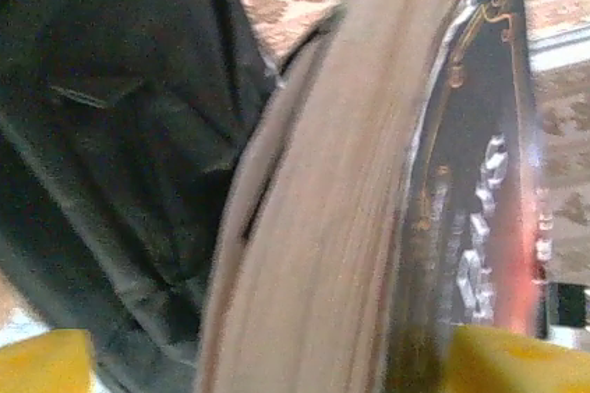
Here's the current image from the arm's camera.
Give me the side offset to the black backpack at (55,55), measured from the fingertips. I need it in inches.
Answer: Estimate: 3.8 inches to the left.
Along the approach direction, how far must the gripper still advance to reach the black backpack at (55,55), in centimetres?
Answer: About 17.7 centimetres along the axis.
